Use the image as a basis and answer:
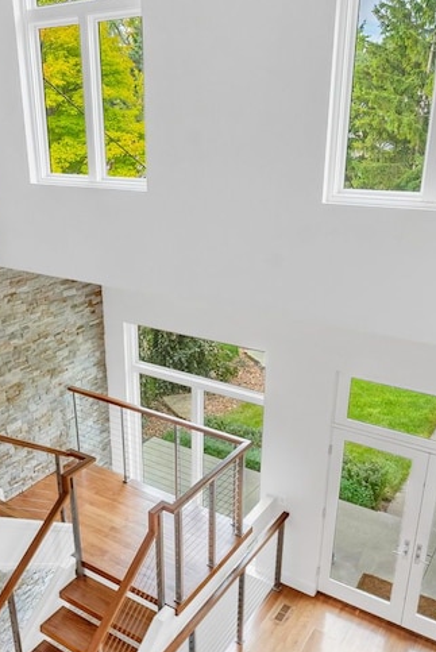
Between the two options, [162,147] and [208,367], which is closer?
[162,147]

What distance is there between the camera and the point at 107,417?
639 cm

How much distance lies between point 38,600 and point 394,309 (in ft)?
12.7

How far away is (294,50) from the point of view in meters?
3.25

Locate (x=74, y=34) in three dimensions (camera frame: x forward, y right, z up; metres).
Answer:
(4.21, -1.04, 2.09)

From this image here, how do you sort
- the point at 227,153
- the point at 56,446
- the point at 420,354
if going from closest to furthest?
the point at 227,153
the point at 420,354
the point at 56,446

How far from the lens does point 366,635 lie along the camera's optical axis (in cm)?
511

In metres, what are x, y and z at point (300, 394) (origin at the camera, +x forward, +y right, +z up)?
(5.23, 0.74, -0.64)

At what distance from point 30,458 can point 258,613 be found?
2650 millimetres

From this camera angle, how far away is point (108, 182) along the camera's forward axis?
4255mm

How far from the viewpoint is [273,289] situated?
362 centimetres

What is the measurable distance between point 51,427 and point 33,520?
1.37 meters

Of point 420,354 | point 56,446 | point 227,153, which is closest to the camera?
point 227,153

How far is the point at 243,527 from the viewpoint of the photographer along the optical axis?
497cm

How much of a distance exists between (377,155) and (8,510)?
12.2ft

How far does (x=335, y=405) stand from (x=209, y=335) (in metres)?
1.41

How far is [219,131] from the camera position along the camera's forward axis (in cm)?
355

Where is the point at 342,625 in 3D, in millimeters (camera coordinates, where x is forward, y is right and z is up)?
(5202, 1148, -2802)

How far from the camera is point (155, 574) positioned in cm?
431

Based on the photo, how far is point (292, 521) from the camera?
554 cm

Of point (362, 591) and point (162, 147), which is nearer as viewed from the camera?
point (162, 147)

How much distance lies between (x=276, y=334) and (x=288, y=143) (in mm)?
2184

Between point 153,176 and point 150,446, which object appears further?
point 150,446
